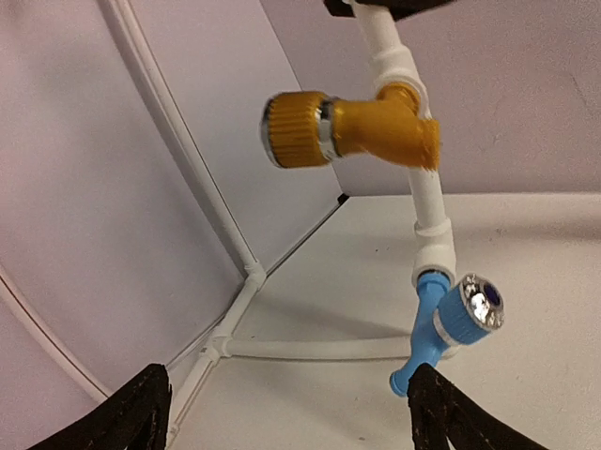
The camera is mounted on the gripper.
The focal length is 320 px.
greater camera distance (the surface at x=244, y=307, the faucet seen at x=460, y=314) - the surface at x=244, y=307
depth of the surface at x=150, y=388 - 0.077 m
